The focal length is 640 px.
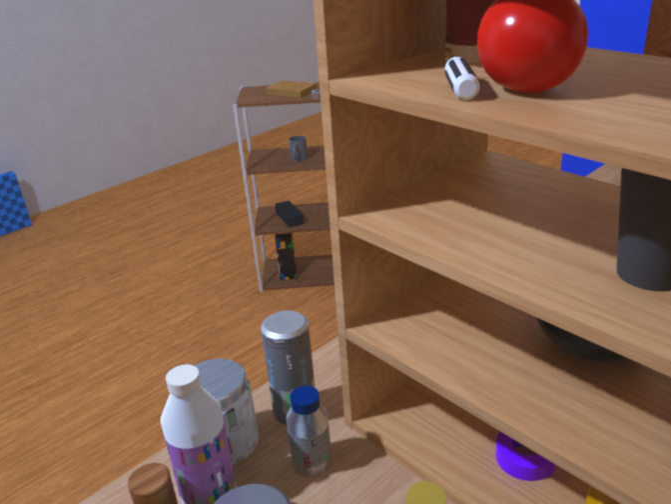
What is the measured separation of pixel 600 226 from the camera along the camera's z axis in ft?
1.867

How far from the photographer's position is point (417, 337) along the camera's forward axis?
0.660 meters

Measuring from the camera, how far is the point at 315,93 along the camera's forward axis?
2314 mm

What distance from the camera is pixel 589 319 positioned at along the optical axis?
0.448 metres

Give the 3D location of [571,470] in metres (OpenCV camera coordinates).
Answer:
(0.190, 0.176, 0.507)

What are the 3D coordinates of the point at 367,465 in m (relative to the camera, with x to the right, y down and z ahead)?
(0.036, 0.234, 0.702)

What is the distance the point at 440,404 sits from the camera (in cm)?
75.9

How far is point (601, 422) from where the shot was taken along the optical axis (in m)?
0.538

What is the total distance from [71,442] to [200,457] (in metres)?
1.570

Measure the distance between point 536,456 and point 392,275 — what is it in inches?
9.50

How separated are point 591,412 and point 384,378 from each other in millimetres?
270

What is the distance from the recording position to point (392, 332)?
2.201 ft

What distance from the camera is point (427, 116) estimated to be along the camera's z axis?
1.588 feet

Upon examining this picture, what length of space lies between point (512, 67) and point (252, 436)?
481 millimetres

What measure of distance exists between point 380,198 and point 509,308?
19.1cm

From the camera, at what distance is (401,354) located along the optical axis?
0.638 meters

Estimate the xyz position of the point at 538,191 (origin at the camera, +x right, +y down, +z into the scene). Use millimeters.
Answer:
(207, -61, 643)

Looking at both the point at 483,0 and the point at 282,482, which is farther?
the point at 282,482

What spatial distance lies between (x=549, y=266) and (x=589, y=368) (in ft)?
0.482
